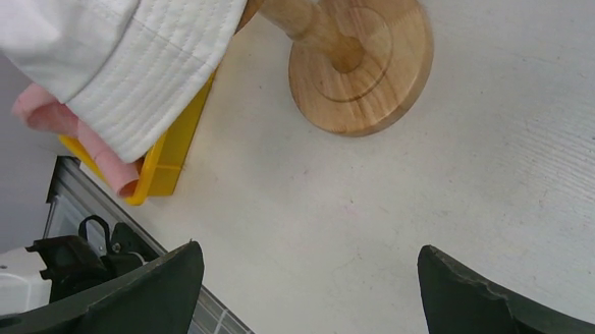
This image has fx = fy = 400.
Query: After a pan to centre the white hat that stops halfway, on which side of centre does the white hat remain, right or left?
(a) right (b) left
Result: (b)
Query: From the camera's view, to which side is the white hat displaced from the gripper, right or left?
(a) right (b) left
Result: (b)
